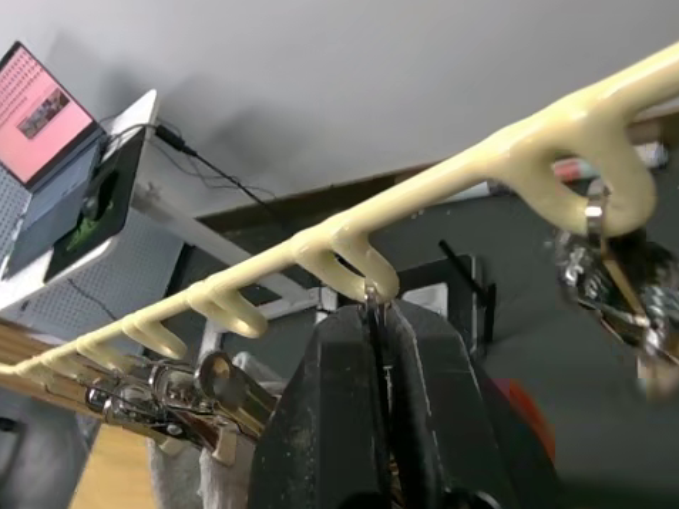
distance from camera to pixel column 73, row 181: 1185 mm
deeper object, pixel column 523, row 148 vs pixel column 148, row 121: pixel column 148, row 121
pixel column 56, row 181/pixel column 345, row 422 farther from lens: pixel column 56, row 181
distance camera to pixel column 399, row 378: 78 mm
